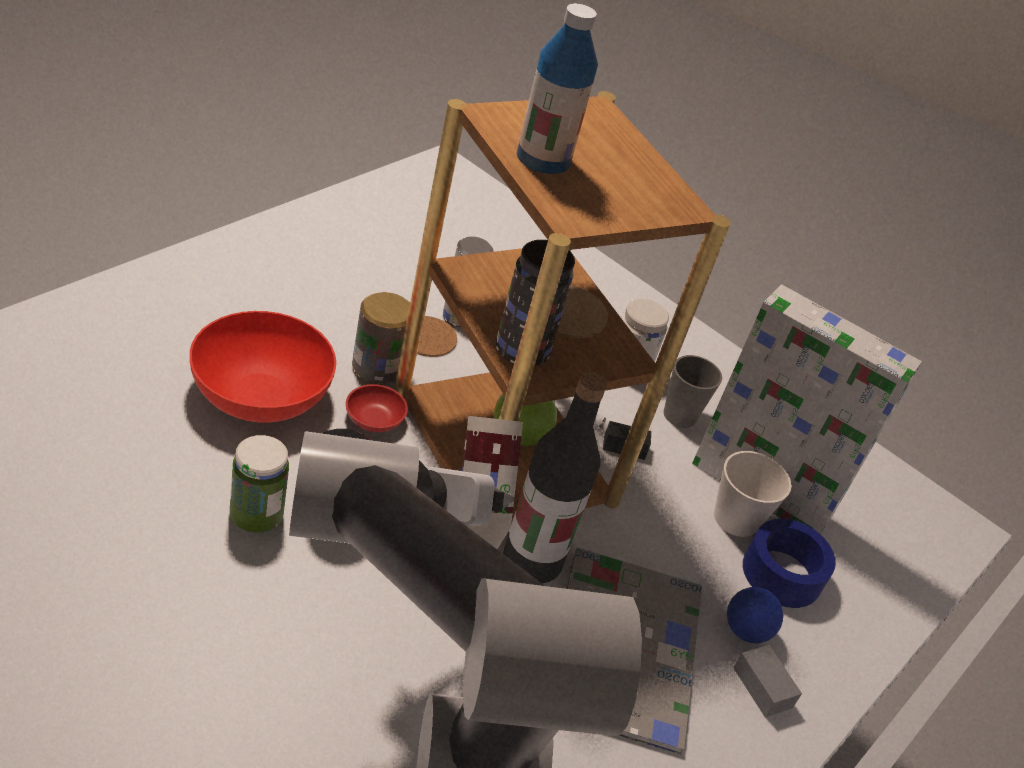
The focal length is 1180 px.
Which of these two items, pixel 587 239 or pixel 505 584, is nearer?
pixel 505 584

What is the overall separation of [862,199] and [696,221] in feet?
8.702

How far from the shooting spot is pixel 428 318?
175.0cm

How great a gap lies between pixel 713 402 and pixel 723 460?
0.163m

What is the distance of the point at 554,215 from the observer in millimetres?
1198

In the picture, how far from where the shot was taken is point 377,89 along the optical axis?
141.31 inches

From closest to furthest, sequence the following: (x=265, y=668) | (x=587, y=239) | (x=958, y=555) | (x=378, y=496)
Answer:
(x=378, y=496) < (x=587, y=239) < (x=265, y=668) < (x=958, y=555)

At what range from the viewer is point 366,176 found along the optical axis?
2000mm

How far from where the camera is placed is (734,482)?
1579 mm

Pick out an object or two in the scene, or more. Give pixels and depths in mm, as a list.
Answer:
- box (807, 402): 1482 mm
- cup (690, 389): 1633 mm

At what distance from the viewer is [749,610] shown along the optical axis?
138.9 cm

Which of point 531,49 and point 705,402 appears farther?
point 531,49

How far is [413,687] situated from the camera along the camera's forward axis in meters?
1.286

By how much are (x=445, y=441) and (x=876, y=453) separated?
65.3cm

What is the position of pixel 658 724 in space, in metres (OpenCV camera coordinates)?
(0.162, 0.376, 1.302)

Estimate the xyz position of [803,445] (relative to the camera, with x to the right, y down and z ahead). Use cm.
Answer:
(37.5, 7.9, 151.7)

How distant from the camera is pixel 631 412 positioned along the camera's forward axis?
5.558 feet

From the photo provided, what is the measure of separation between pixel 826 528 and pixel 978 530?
0.781 feet
